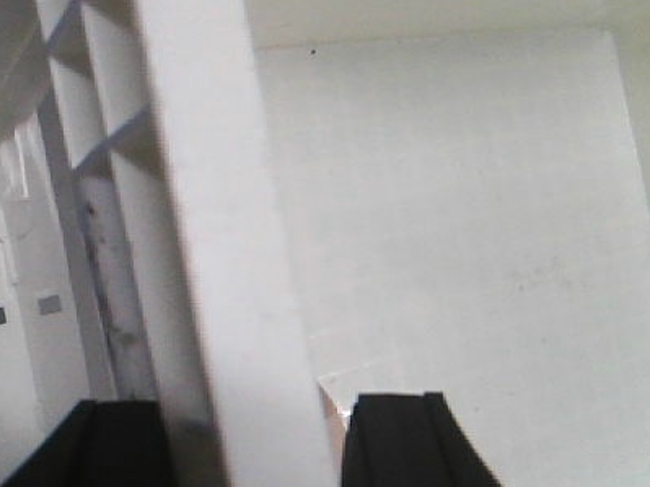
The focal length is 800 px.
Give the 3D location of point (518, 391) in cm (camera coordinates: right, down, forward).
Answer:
(9.6, 7.4, 40.9)

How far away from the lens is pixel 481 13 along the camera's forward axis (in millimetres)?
382

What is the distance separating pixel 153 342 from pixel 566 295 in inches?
14.20

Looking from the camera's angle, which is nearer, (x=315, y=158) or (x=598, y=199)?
(x=315, y=158)

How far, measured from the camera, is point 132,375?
0.390 ft

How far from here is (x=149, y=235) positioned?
10.8 centimetres

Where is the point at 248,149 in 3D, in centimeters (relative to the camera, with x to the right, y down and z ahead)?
(-0.9, -1.1, 9.3)

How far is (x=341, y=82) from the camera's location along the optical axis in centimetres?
37.0

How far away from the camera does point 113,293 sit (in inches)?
5.09

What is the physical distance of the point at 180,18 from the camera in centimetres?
9.4

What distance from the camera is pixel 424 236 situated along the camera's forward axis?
0.388m

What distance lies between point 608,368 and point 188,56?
39.5 centimetres

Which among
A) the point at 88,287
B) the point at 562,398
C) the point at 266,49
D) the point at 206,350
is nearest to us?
the point at 206,350

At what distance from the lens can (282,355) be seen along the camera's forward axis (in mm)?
89

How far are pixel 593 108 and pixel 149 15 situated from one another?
396mm

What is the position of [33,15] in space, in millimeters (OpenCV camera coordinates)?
(-79, -62, 213)

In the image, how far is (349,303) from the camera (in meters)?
0.364

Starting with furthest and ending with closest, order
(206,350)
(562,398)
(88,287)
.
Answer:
(562,398), (88,287), (206,350)

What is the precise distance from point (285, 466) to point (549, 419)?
0.357 meters

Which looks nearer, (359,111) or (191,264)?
(191,264)

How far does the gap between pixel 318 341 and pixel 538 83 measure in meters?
0.188

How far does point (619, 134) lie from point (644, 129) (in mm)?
13

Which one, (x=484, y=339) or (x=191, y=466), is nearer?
(x=191, y=466)
